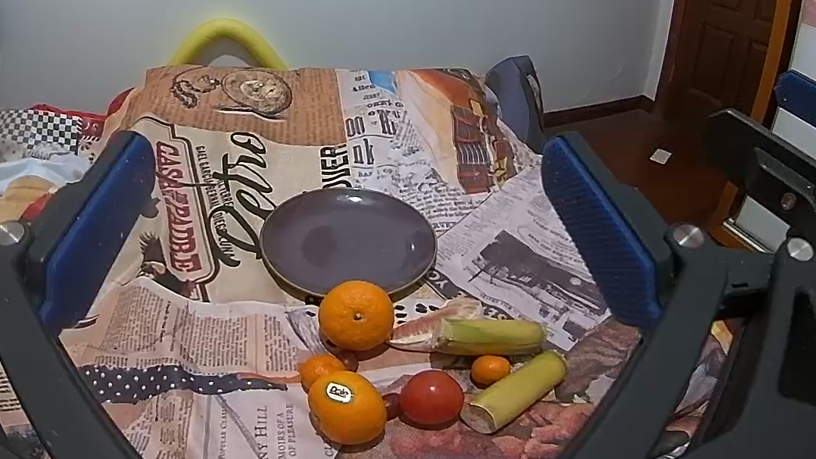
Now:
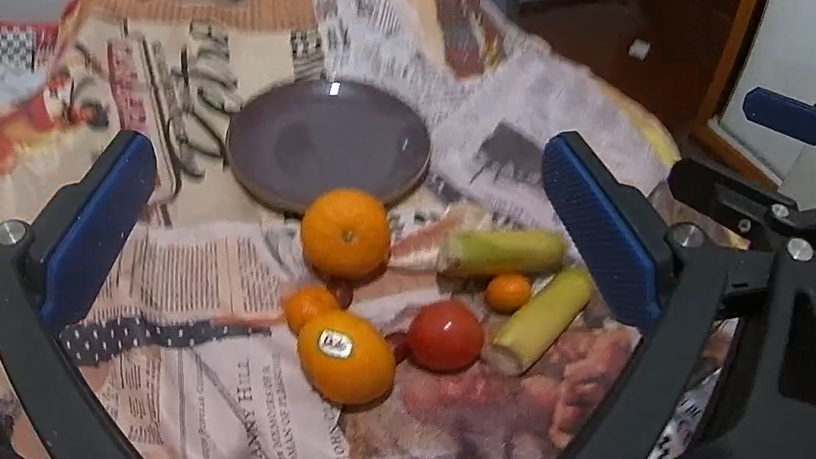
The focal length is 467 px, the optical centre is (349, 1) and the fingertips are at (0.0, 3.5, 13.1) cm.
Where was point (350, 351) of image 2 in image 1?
[351, 398]
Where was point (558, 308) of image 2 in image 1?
[532, 383]
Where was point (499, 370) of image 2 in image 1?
[474, 429]
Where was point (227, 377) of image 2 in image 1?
[247, 418]
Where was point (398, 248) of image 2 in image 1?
[400, 331]
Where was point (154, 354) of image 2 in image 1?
[187, 396]
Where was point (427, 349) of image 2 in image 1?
[415, 407]
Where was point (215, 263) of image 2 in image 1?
[244, 333]
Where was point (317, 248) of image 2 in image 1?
[332, 325]
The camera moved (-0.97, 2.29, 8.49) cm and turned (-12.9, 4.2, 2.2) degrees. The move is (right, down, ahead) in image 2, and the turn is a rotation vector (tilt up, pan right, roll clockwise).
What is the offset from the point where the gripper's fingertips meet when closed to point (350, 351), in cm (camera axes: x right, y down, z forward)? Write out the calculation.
In image 1: (351, 398)
Lens distortion: too large to triangulate
Depth by eye ≈ 19.6 cm
Right of the camera ≈ 0.0 cm
Down from the camera ≈ 18.5 cm
From the fingertips = (right, down, depth) - fingertips = (0.0, 18.5, 19.6) - (0.0, 3.5, 13.1) = (0.0, 15.0, 6.5) cm
Between the fingers? no
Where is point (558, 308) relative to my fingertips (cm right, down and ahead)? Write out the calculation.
In image 1: (532, 383)
Lens distortion: too large to triangulate
Depth by eye ≈ 24.5 cm
Right of the camera ≈ 14.3 cm
Down from the camera ≈ 21.1 cm
From the fingertips = (right, down, depth) - fingertips = (14.3, 21.1, 24.5) - (0.0, 3.5, 13.1) = (14.3, 17.6, 11.4) cm
Between the fingers? no
